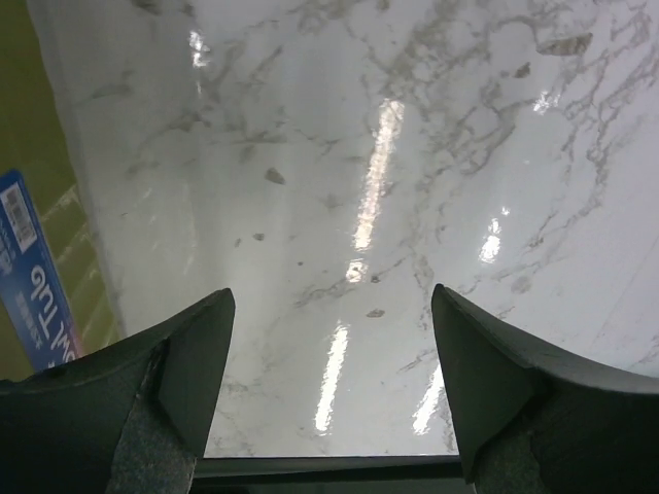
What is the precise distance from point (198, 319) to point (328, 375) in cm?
17.0

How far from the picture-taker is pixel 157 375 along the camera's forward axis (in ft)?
0.285

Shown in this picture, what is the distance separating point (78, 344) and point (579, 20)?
0.878 feet

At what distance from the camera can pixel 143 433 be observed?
81 mm

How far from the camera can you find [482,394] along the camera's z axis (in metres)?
0.100

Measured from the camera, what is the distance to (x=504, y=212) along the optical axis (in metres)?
0.223

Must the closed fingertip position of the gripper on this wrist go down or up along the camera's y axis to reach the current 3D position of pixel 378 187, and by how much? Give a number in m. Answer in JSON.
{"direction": "up", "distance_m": 0.050}

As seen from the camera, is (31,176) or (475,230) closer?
(31,176)

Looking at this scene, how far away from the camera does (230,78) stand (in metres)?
0.173

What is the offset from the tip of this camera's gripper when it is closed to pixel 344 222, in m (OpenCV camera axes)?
(0.007, -0.032, 0.064)

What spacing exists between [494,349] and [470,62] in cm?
14.4

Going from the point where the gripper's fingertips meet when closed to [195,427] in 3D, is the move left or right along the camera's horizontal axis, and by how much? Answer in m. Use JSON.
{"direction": "left", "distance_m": 0.037}

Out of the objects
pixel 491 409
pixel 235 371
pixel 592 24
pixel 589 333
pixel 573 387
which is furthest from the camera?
pixel 589 333

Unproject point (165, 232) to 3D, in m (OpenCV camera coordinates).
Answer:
(-0.085, -0.008, 0.202)

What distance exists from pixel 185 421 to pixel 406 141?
15.3 cm

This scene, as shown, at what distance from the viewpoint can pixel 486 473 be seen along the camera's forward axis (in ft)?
0.320

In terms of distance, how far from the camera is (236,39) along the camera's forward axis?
16.6 centimetres

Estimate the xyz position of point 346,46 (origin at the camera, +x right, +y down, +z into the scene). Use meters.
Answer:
(0.005, -0.087, 0.173)

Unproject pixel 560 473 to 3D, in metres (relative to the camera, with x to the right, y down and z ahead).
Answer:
(0.039, 0.039, 0.068)

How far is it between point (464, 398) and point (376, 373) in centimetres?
16.4

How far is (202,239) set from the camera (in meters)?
0.207

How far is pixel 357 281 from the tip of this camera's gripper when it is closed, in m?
0.085

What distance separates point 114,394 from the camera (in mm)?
71

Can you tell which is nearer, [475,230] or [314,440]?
[475,230]

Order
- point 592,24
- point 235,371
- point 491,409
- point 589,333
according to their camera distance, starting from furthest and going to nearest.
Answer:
point 589,333 → point 235,371 → point 592,24 → point 491,409

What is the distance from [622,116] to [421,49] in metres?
0.115
